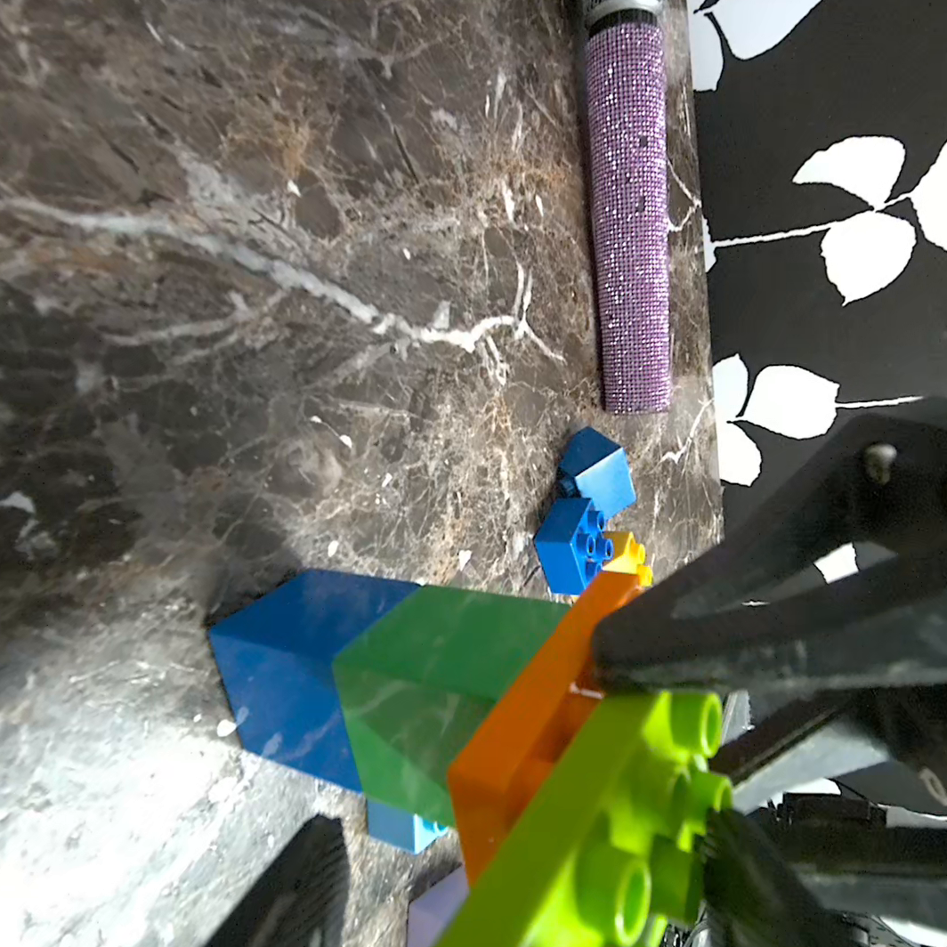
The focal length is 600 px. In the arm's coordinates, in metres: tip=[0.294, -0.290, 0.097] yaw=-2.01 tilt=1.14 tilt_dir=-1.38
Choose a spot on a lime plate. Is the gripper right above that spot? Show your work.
Lime plate: at (562, 886)
Where the gripper would land: (199, 753)
Offset right in the image ≈ -0.024 m, ignoring height (the point only appears right of the landing spot because of the viewpoint)
Offset up in the image ≈ 0.008 m, ignoring height (the point only appears below the landing spot because of the viewpoint)
Image right, in the arm's axes = (cos(yaw), sin(yaw)) = (cos(-2.01), sin(-2.01)) = (-0.425, -0.905)
Image up, in the arm's axes = (-sin(yaw), cos(yaw)) = (0.905, -0.425)
Move = offset right * image right + offset up * image up = -0.024 * (-0.425, -0.905) + 0.008 * (0.905, -0.425) = (0.017, 0.018) m
Target = tip + move = (0.294, -0.290) + (0.017, 0.018) = (0.311, -0.272) m
Length of the move = sqrt(0.017^2 + 0.018^2) = 0.025 m
Lined up (within 0.02 m)? 0.025 >= 0.02, so no
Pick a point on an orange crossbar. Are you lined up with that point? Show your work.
Orange crossbar: at (521, 744)
Where the gripper would land: (199, 753)
Offset right in the image ≈ -0.009 m, ignoring height (the point only appears right of the landing spot because of the viewpoint)
Offset up in the image ≈ 0.017 m
Image right, in the arm's axes = (cos(yaw), sin(yaw)) = (cos(-2.01), sin(-2.01)) = (-0.425, -0.905)
Image up, in the arm's axes = (-sin(yaw), cos(yaw)) = (0.905, -0.425)
Move = offset right * image right + offset up * image up = -0.009 * (-0.425, -0.905) + 0.017 * (0.905, -0.425) = (0.019, 0.001) m
Target = tip + move = (0.294, -0.290) + (0.019, 0.001) = (0.313, -0.289) m
Length of the move = sqrt(0.019^2 + 0.001^2) = 0.019 m
Lined up (within 0.02 m)? 0.019 < 0.02, so yes
